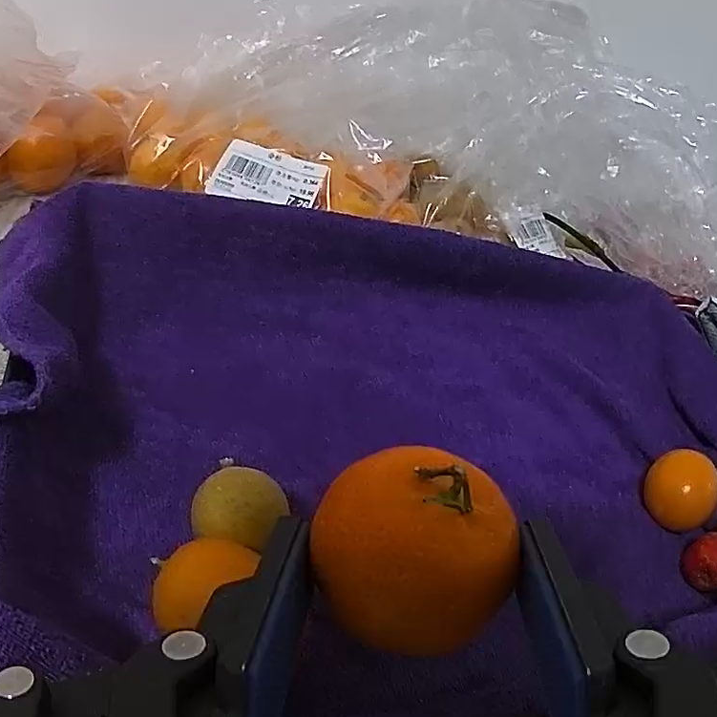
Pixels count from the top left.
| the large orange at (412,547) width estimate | 4.0 cm |
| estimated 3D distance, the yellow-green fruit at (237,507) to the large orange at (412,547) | 5.5 cm |
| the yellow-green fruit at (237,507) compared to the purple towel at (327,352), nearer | the yellow-green fruit |
